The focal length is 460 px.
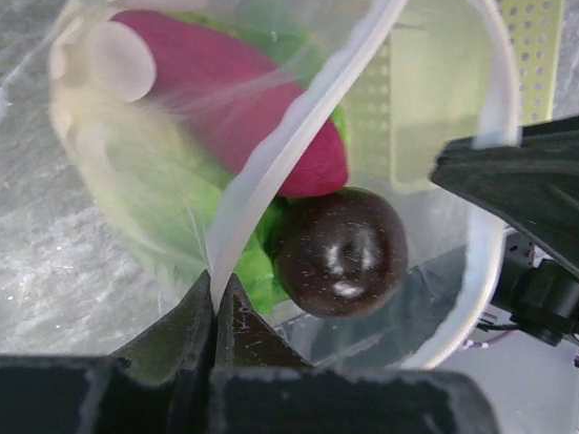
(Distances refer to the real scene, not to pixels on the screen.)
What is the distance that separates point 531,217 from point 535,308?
1.318ft

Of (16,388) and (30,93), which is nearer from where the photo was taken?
(16,388)

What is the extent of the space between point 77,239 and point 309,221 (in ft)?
0.76

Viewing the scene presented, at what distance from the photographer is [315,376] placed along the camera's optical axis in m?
0.03

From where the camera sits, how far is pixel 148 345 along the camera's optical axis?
8.3 centimetres

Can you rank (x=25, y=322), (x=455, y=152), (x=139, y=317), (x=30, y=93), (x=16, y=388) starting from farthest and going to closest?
(x=139, y=317) > (x=25, y=322) > (x=30, y=93) > (x=455, y=152) > (x=16, y=388)

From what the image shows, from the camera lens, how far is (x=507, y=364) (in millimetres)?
709

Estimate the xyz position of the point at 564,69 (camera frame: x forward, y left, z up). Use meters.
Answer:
(0.617, -0.347, 0.187)

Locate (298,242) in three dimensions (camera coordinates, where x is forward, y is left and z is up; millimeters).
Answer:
(201, -4, -11)

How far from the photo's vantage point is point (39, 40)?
305mm

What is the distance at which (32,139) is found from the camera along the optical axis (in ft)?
1.03

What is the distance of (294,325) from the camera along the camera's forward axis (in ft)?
1.54

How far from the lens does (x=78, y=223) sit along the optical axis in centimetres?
34.5

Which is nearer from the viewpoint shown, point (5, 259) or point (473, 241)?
point (473, 241)

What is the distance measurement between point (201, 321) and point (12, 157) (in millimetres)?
289

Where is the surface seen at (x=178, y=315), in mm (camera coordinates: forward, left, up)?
(100, 25, -22)

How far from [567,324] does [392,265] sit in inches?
14.64

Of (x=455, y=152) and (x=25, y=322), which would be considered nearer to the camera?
(x=455, y=152)

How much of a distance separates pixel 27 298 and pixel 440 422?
378mm

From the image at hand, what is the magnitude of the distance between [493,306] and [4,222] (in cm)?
58.1

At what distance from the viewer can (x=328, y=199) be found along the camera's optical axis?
0.671ft

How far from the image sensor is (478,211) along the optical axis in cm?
18.1

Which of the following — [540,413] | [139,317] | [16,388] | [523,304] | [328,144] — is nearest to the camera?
[16,388]
